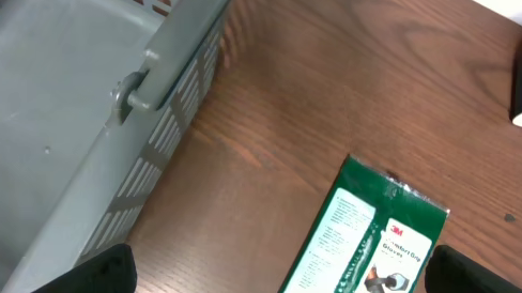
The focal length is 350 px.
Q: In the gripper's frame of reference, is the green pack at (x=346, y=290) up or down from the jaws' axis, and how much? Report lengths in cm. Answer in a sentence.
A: The up/down offset of the green pack at (x=346, y=290) from the tool axis, in the gripper's frame, is 24.4 centimeters down.
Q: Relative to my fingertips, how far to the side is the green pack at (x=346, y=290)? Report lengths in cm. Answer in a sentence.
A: The horizontal offset in the image from the tool tip to the green pack at (x=346, y=290) is 7.5 centimeters right.
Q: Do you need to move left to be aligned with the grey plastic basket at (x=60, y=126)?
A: yes
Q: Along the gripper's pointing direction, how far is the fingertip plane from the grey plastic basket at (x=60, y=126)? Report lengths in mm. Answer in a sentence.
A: Looking down the gripper's axis, the fingertips are behind the grey plastic basket at (x=60, y=126) by 260 millimeters.
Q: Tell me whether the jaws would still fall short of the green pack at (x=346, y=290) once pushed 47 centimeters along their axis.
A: no
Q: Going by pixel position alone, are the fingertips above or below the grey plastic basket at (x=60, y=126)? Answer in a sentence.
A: The fingertips appear below the grey plastic basket at (x=60, y=126) in the photo.
